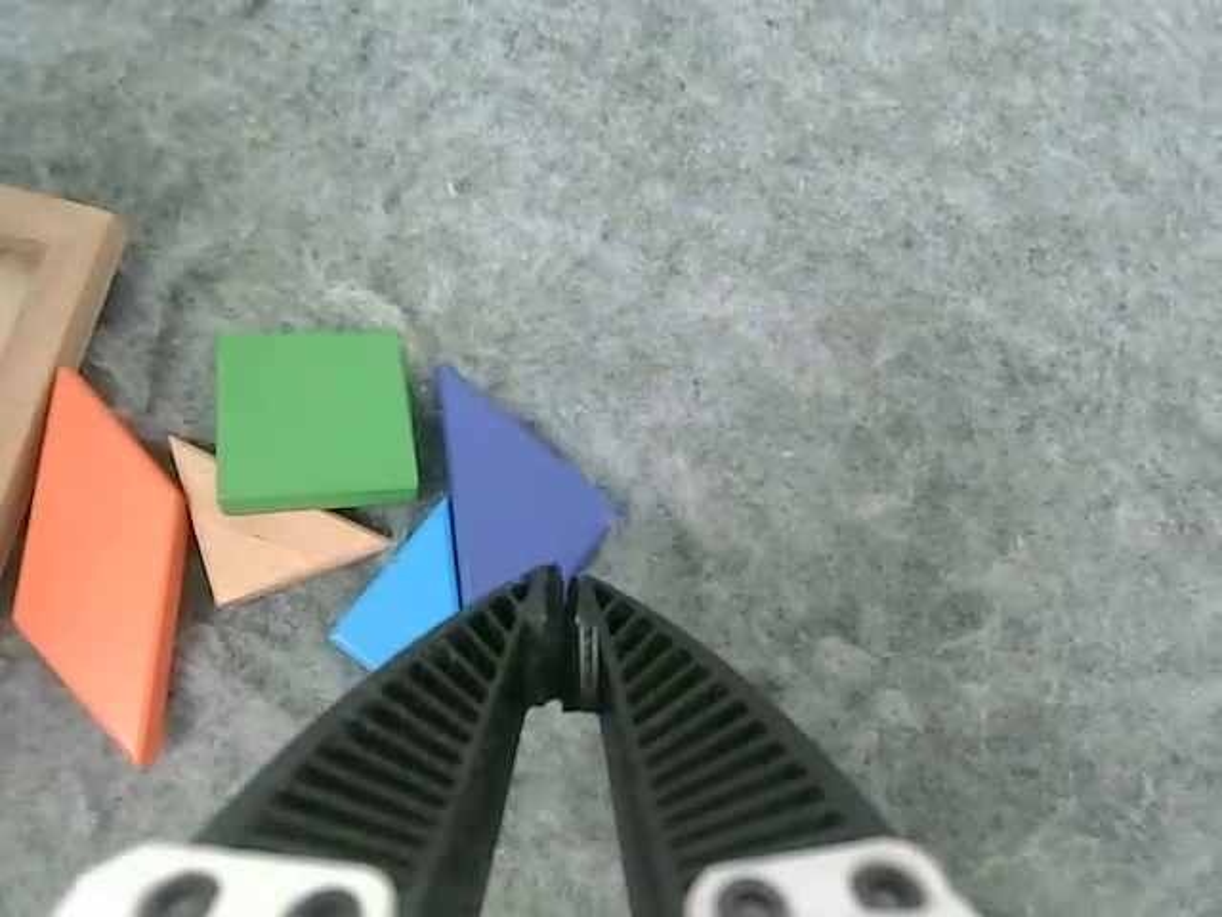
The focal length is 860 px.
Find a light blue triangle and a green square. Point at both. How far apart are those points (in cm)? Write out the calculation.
Light blue triangle: at (409, 600), depth ≈ 16.4 cm
Green square: at (312, 402), depth ≈ 16.5 cm
Offset across the image ≈ 4.2 cm
Depth offset = 16.5 - 16.4 = 0.1 cm
Straight-line distance = √(offset across the image² + depth offset²) = √(4.2² + 0.1²) = 4.2 cm
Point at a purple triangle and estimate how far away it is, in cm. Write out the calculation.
Pixel: (527, 511)
Edge pixels: (450, 484), (577, 470)
Size in the image = √((577 - 450)² + (484 - 470)²) = 128 px
Real size ≈ 2.6 cm
Depth = focal length · real size / size in the image = 860 · 2.6 / 128 = 17.5 cm
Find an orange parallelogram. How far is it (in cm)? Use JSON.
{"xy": [100, 583], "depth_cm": 15.3}
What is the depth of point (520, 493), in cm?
17.3
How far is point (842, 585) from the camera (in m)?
0.187
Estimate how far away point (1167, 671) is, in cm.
19.6
